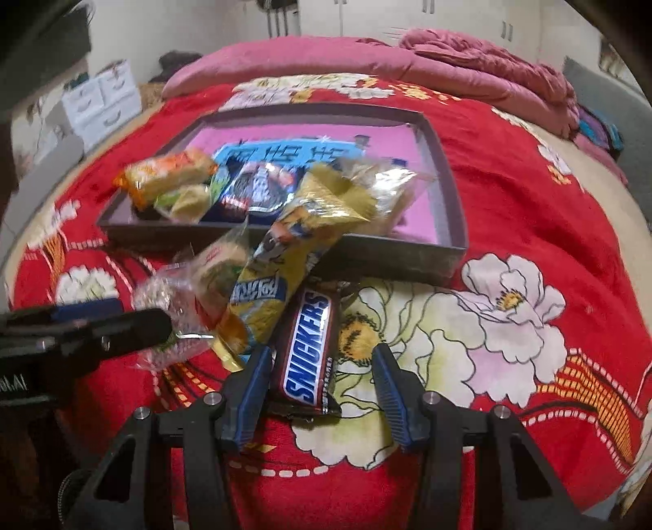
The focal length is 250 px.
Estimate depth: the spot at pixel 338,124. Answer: 10.3 inches
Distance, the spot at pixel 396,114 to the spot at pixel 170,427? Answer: 13.4 inches
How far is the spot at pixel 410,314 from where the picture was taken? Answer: 5.2 inches
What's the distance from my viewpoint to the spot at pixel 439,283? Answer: 5.7 inches
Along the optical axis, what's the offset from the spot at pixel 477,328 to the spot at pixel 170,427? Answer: -2.3 inches
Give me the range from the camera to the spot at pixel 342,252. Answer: 5.4 inches
